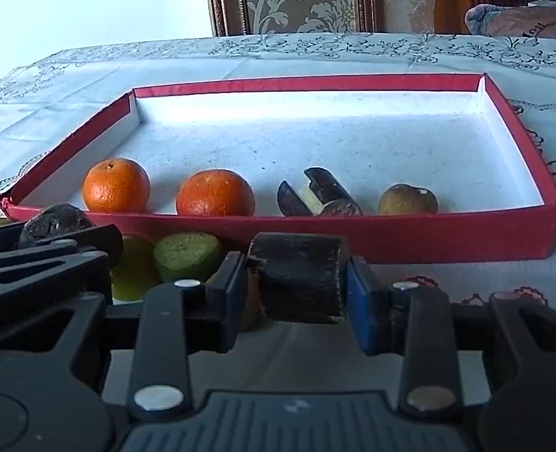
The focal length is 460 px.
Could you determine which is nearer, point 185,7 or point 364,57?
point 364,57

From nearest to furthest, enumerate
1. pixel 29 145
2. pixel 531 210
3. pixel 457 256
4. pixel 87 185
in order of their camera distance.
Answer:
pixel 531 210 → pixel 457 256 → pixel 87 185 → pixel 29 145

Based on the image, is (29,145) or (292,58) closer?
(29,145)

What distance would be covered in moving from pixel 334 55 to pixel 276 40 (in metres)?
0.143

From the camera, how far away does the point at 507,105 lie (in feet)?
0.939

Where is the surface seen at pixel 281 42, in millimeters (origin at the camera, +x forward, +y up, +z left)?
(632, 263, -4)

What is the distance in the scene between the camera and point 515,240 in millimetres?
207

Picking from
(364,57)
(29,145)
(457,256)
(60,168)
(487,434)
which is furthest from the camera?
(364,57)

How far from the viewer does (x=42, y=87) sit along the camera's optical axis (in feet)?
1.982

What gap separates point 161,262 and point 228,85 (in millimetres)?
225

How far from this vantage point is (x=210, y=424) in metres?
0.056

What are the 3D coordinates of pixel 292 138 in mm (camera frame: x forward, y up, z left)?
(355, 68, -11)

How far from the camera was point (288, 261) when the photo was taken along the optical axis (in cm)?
14.5

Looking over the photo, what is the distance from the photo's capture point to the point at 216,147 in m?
0.359

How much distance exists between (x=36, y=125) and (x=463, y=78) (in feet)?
1.445

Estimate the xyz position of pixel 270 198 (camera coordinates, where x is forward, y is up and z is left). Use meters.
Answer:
(0.291, 0.017, 0.005)

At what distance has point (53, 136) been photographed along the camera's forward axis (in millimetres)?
430

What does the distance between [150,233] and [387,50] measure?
0.442 m

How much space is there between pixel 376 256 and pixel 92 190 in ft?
0.565

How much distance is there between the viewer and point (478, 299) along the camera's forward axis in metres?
0.200

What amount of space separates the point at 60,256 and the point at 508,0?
135.2cm

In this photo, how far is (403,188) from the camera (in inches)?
9.26

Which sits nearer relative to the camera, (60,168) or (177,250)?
(177,250)
